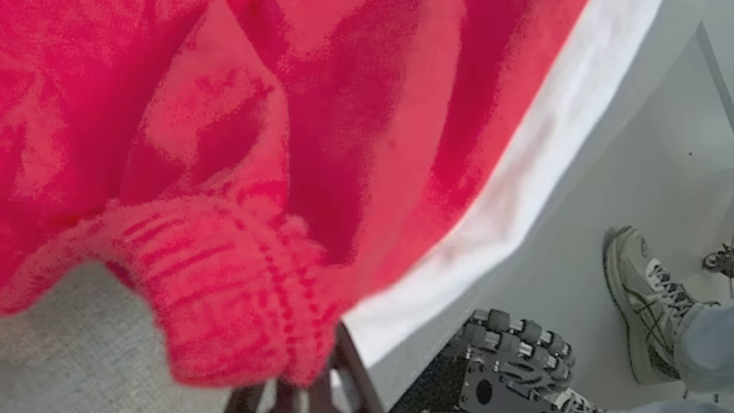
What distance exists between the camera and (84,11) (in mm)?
176

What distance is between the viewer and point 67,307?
19.1cm

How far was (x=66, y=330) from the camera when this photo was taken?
0.190 meters

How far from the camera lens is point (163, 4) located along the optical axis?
0.187 metres

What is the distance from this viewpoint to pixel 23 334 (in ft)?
0.590

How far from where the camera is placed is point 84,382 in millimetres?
194
